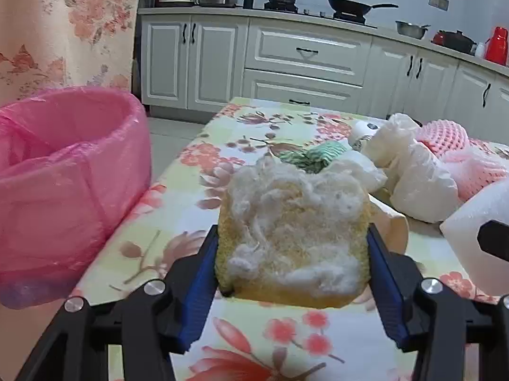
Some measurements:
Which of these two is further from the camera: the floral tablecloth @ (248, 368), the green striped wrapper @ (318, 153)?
the green striped wrapper
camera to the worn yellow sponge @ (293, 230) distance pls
10.6 cm
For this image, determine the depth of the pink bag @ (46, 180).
14.4 cm
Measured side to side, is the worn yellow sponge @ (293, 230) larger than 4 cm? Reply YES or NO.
YES
